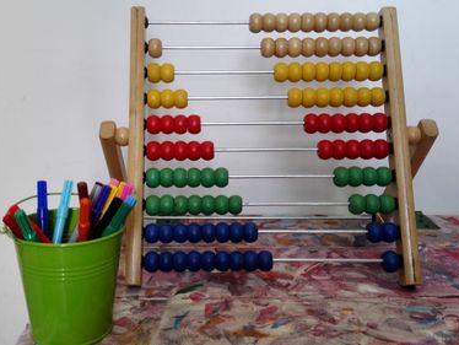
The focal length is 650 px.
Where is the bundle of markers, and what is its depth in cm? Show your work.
Position in the image: (90, 214)
Opposite edges: (9, 227), (135, 200)
Size in the image = √((135 - 9)² + (227 - 200)²) = 129 px
Actual size ≈ 11.6 cm
Distance from the camera = focal length × actual size / size in the image = 650 × 11.6 / 129 = 58.4 cm
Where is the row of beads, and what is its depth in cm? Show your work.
Position in the image: (208, 260)
Opposite edges: (142, 262), (271, 260)
Size in the image = √((271 - 142)² + (262 - 260)²) = 129 px
Actual size ≈ 13.6 cm
Distance from the camera = focal length × actual size / size in the image = 650 × 13.6 / 129 = 68.5 cm
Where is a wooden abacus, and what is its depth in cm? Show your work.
Position in the image: (320, 47)
Opposite edges: (109, 170), (431, 120)
Size in the image = √((431 - 109)² + (170 - 120)²) = 326 px
Actual size ≈ 35.6 cm
Distance from the camera = focal length × actual size / size in the image = 650 × 35.6 / 326 = 71.0 cm
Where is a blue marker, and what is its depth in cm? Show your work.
Position in the image: (63, 211)
Opposite edges: (55, 243), (69, 179)
Size in the image = √((69 - 55)² + (243 - 179)²) = 66 px
Actual size ≈ 5.7 cm
Distance from the camera = focal length × actual size / size in the image = 650 × 5.7 / 66 = 56.1 cm
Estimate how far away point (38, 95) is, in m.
0.90
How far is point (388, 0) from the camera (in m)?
0.88
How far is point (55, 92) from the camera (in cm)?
90.0
